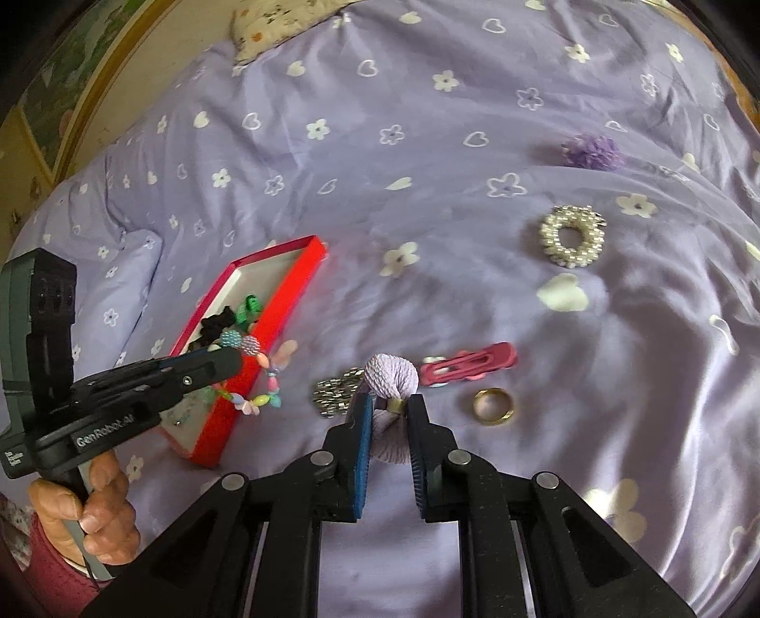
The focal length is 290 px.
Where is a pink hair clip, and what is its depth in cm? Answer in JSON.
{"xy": [468, 363], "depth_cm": 17.4}
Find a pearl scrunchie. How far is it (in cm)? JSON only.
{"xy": [573, 236], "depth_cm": 19.6}
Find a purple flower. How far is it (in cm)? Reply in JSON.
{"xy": [592, 152], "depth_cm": 22.2}
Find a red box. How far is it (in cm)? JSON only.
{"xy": [284, 304], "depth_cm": 29.7}
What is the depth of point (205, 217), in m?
0.544
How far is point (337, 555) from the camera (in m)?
0.121
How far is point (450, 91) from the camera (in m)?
0.363
